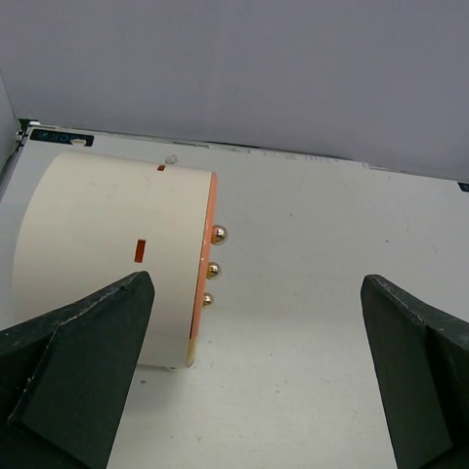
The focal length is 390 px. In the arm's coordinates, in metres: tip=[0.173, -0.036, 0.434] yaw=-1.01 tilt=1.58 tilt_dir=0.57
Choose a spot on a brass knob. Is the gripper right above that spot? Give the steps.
Brass knob: pixel (219, 234)
Going straight down, the gripper lands at: (172, 467)
Offset right in the image ≈ 0.001 m
Offset up in the image ≈ 0.188 m
Image right, in the arm's axes = (cos(yaw), sin(yaw)) = (cos(-1.01), sin(-1.01)) = (0.532, -0.847)
Image up, in the arm's axes = (-sin(yaw), cos(yaw)) = (0.847, 0.532)
Move = offset right * image right + offset up * image up = 0.001 * (0.532, -0.847) + 0.188 * (0.847, 0.532) = (0.160, 0.099) m
Target = tip + move = (0.173, -0.036) + (0.160, 0.099) = (0.333, 0.063) m
Length of the move = sqrt(0.160^2 + 0.099^2) = 0.188 m
Lined up (within 0.02 m)? 0.188 >= 0.02, so no
